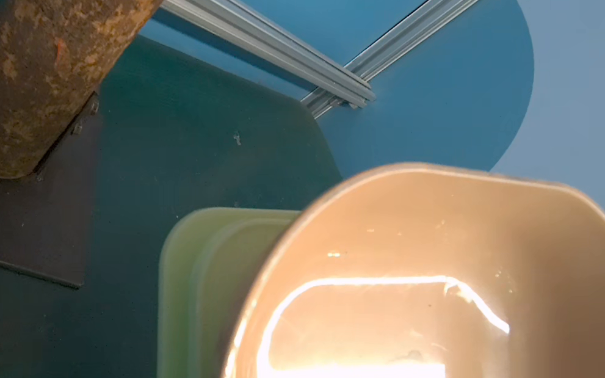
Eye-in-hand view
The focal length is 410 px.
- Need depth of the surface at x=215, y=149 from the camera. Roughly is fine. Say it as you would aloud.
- forty-two centimetres
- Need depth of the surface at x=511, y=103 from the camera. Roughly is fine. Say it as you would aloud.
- sixty-five centimetres
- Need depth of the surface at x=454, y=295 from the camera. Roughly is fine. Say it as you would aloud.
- seventeen centimetres
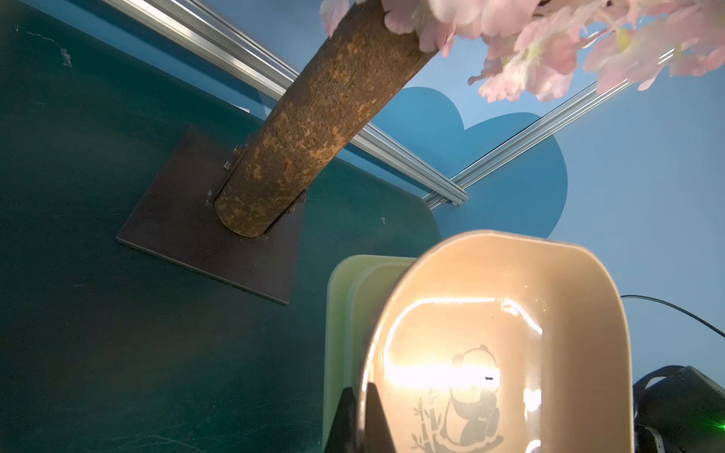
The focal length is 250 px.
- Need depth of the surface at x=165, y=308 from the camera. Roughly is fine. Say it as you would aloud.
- eighteen centimetres
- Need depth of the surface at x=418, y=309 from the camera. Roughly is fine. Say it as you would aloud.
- thirteen centimetres
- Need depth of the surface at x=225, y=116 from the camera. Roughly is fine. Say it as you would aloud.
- twenty-nine centimetres
